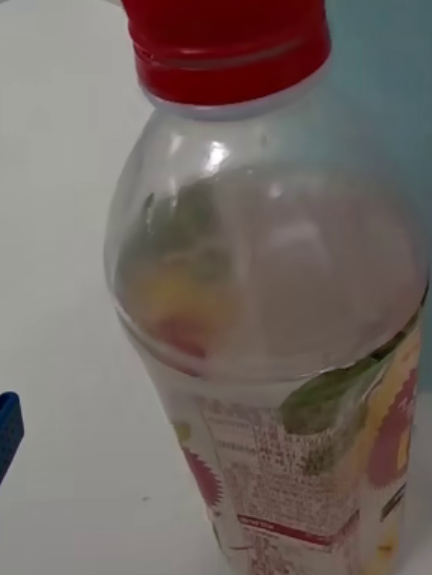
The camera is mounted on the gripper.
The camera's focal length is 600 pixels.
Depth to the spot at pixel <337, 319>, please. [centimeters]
10.3 centimeters
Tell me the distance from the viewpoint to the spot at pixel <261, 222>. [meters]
0.096 meters
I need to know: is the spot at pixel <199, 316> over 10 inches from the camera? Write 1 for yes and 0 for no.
0
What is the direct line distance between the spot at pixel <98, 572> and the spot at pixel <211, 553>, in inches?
1.7 inches
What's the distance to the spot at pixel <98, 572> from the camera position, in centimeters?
23.0 centimeters
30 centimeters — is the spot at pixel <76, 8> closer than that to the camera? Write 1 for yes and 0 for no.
0
